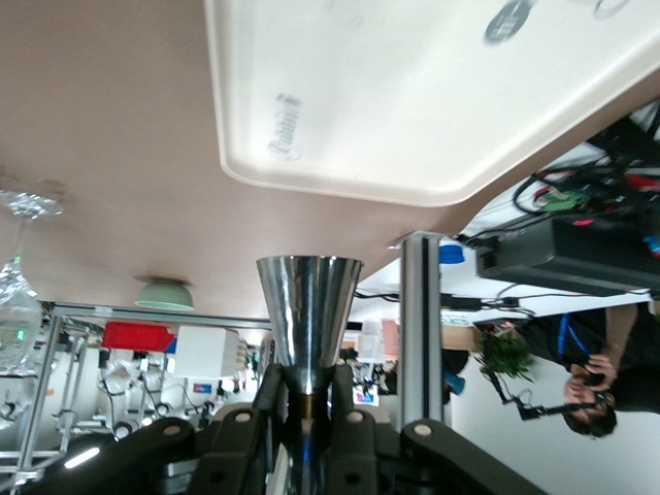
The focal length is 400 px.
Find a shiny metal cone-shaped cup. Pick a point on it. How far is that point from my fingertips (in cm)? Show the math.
Where the fingertips would meet: at (308, 403), depth ≈ 16.4 cm
Shiny metal cone-shaped cup: at (307, 289), depth ≈ 13.4 cm
Forward = object depth - fingertip depth = 13.4 - 16.4 = -3.0 cm
Right of the fingertips ≈ 0.2 cm
Down from the fingertips ≈ -5.0 cm
Straight-line distance = √(forward² + right² + down²) = √((-3.0)² + 0.2² + (-5.0)²) = 5.8 cm
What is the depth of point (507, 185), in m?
0.353
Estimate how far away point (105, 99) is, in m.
0.271
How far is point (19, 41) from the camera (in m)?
0.224
